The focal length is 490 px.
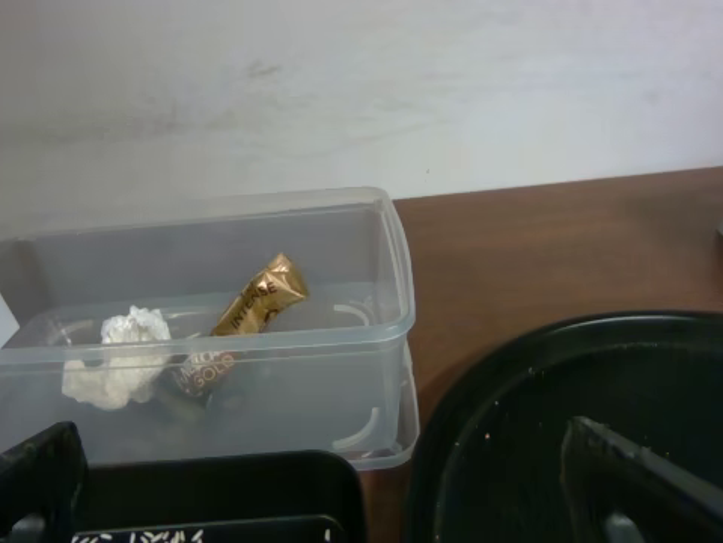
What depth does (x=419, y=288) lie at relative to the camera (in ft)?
1.502

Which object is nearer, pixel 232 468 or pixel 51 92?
pixel 232 468

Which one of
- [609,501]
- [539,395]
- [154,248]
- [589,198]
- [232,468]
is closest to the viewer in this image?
[609,501]

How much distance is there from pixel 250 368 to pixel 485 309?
24.0 centimetres

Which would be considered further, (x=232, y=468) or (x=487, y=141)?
(x=487, y=141)

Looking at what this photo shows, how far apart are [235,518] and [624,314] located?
0.299 m

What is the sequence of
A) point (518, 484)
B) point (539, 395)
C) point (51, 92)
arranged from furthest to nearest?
point (51, 92) > point (539, 395) > point (518, 484)

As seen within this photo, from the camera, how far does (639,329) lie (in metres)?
0.364

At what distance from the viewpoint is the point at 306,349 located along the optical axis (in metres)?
0.234

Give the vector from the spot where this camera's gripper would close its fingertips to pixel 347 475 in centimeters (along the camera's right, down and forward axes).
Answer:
(0.1, 6.7, 14.8)

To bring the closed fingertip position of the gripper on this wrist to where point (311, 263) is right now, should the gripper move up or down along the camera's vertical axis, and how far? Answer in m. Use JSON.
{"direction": "up", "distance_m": 0.041}

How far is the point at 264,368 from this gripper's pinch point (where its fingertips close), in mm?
155

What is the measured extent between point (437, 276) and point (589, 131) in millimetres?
308

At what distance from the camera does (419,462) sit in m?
0.271

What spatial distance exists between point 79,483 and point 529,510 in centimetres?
23.6

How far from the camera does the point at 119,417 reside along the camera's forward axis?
0.310 metres

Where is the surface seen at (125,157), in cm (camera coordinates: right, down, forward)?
(-28.4, -13.7, 56.9)

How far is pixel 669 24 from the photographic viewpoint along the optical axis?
566 mm

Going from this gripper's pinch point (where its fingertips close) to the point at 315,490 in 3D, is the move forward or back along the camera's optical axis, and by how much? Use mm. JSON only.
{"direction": "forward", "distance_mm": 160}

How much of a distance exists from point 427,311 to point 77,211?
17.97 inches

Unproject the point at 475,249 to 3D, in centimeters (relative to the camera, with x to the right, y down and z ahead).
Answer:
(11.6, -2.2, 51.3)

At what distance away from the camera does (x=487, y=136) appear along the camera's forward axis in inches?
23.87

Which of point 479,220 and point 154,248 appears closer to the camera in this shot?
point 154,248

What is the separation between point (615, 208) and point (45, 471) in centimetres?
60.8

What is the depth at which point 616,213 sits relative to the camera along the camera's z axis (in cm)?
56.4

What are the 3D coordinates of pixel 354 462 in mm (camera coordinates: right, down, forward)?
(-4, 110, 283)

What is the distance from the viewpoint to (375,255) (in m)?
0.405
